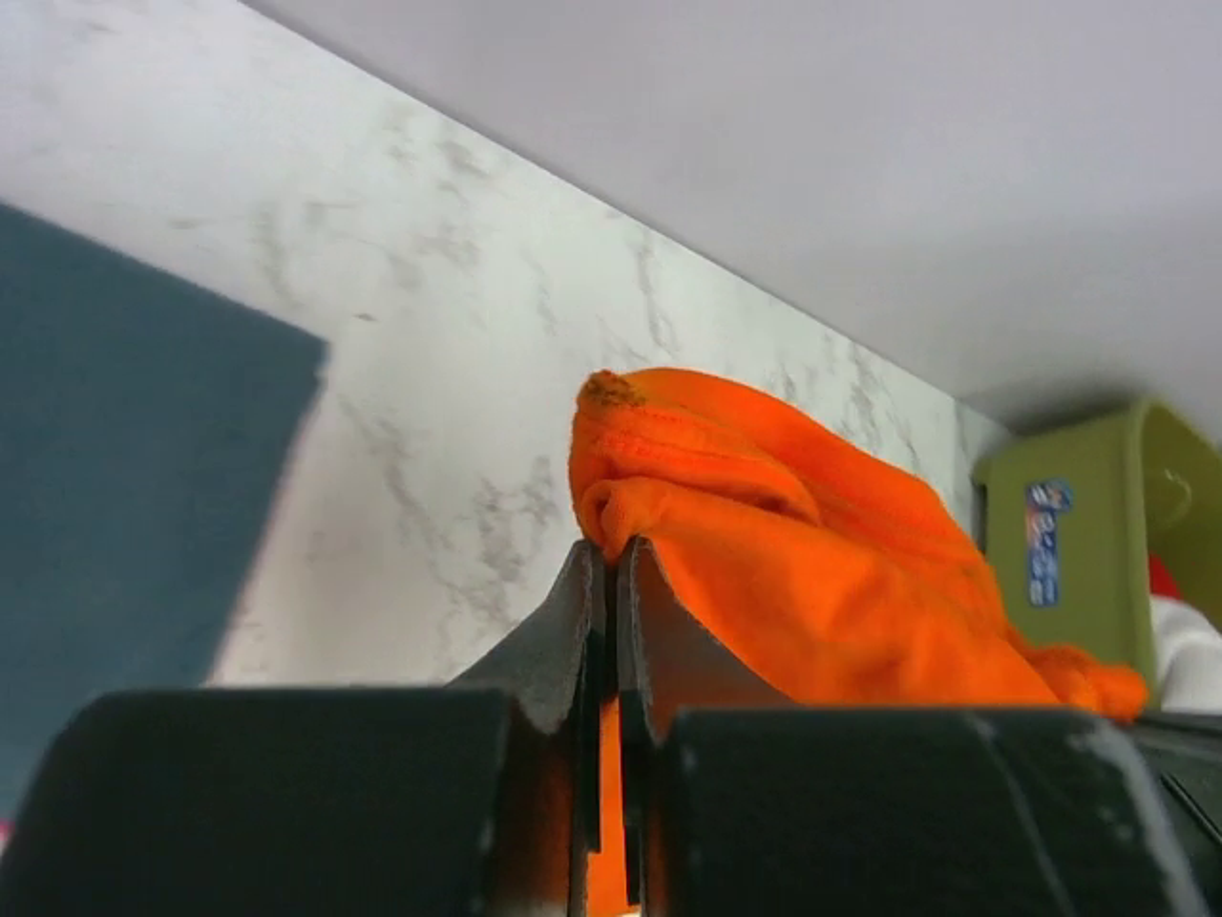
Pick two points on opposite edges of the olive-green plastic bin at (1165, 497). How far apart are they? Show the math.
Actual size: about 22.5 cm
Edge pixels: (1077, 426), (1154, 662)
Size in pixels = sqrt((1154 - 1077)^2 + (662 - 426)^2) = 248 px
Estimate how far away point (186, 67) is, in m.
0.444
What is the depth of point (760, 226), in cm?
60.1
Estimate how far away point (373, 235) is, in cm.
48.9
